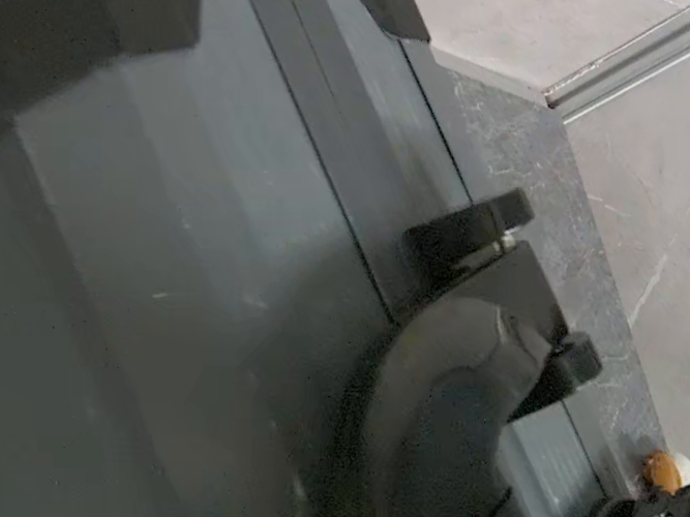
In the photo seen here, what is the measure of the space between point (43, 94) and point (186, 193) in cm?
2.2

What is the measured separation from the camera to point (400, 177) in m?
0.127

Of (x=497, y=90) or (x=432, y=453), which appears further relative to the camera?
(x=497, y=90)

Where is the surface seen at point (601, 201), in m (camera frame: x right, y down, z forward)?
(0.301, -0.064, 0.802)

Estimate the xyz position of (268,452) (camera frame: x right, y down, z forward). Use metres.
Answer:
(-0.010, 0.023, 0.089)

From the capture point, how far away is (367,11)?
0.456 feet

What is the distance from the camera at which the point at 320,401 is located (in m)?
0.095

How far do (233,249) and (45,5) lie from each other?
4.0 cm

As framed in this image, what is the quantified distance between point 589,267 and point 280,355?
68.4 centimetres

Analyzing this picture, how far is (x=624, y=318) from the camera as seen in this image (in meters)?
0.747

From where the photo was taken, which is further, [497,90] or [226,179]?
[497,90]

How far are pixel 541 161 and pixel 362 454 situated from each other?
68.2 cm

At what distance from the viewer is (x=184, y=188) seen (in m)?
0.094

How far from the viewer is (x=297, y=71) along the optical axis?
0.117 metres

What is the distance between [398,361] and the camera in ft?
0.308

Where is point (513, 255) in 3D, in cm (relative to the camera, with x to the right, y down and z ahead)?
(2.9, -0.1, 11.8)

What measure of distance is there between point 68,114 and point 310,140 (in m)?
0.038

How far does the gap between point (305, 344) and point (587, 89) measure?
779 millimetres

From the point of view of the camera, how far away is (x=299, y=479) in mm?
90

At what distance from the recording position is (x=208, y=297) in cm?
9.1
